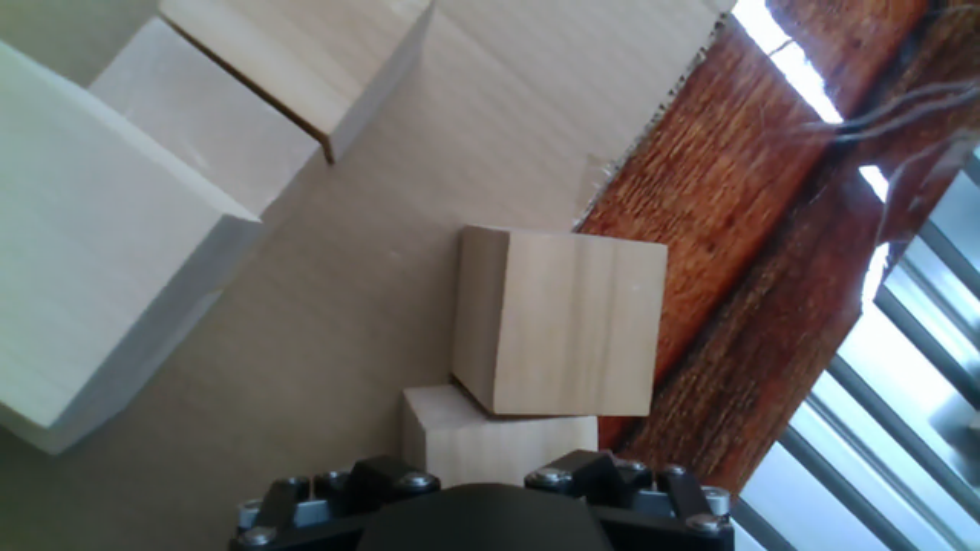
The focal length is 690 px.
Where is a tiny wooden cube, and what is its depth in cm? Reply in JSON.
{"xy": [559, 290], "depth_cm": 22.6}
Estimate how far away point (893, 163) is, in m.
0.32
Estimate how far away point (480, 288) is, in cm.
24.7
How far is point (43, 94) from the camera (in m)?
0.14
